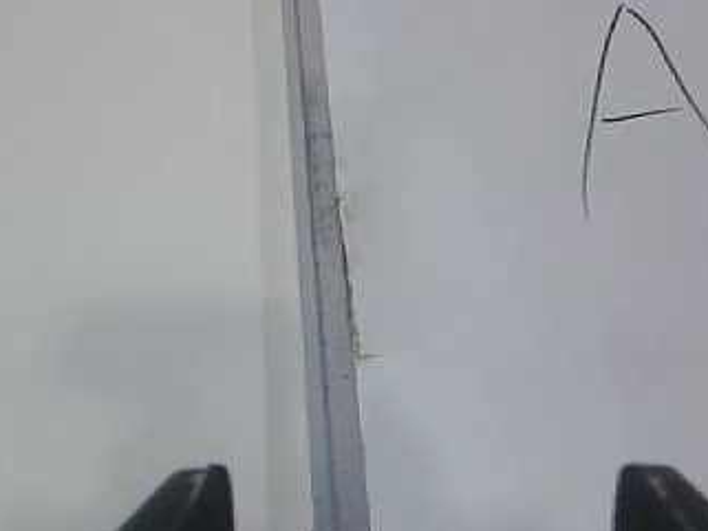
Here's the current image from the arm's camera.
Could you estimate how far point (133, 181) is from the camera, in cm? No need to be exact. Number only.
46
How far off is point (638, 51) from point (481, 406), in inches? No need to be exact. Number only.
8
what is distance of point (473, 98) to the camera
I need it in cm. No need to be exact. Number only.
47
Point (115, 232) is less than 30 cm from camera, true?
No.
